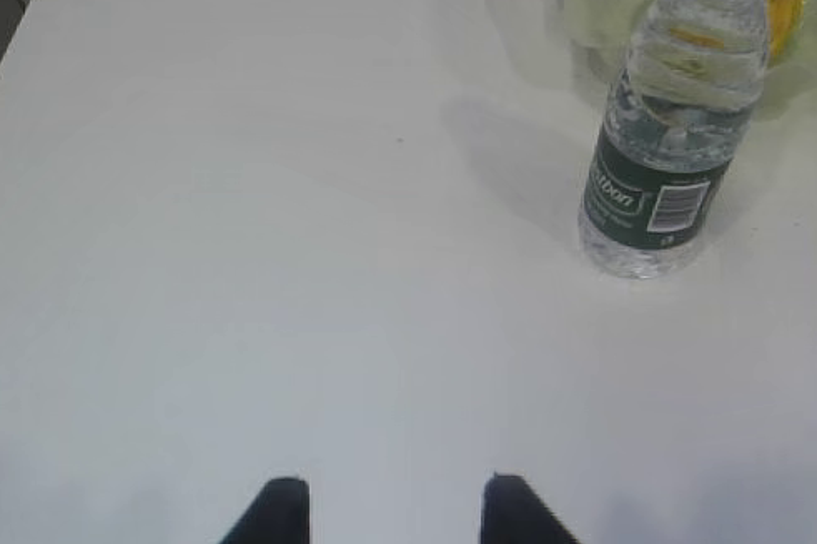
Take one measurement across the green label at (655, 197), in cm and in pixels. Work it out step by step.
Physical size ≈ 5.3 cm
Edge pixels: (590, 178), (705, 213)
Size in pixels = √((705 − 590)² + (213 − 178)²) = 120 px
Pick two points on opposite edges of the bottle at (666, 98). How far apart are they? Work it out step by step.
Physical size ≈ 5.6 cm
Edge pixels: (617, 79), (745, 130)
Size in pixels = √((745 − 617)² + (130 − 79)²) = 138 px
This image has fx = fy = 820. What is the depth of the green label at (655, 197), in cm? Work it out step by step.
Distance = focal length × physical size ÷ size in pixels = 820 × 5.3 ÷ 120 = 36.2 cm
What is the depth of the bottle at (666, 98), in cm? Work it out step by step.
Distance = focal length × physical size ÷ size in pixels = 820 × 5.6 ÷ 138 = 33.3 cm
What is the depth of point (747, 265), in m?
0.413
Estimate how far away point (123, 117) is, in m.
0.493
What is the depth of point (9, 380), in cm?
39.6
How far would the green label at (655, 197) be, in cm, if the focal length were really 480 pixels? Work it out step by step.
Distance = focal length × physical size ÷ size in pixels = 480 × 5.3 ÷ 120 = 21.2 cm
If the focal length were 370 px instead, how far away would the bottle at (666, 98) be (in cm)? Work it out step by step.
Distance = focal length × physical size ÷ size in pixels = 370 × 5.6 ÷ 138 = 15.0 cm
